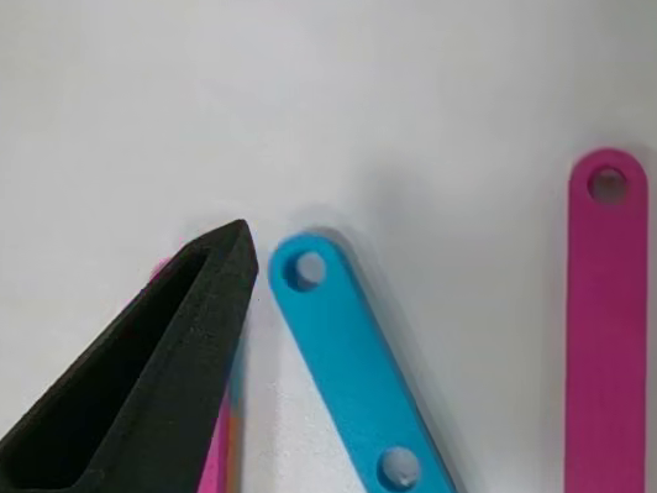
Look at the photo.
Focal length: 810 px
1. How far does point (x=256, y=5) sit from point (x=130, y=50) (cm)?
3.4 cm
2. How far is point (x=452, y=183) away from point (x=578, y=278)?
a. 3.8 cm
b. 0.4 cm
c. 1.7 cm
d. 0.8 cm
a
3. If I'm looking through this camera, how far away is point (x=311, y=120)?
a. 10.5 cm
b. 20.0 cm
b
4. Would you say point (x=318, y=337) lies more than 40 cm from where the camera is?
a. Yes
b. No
b
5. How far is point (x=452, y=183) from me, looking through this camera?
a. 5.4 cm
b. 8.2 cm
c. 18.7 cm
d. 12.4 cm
c
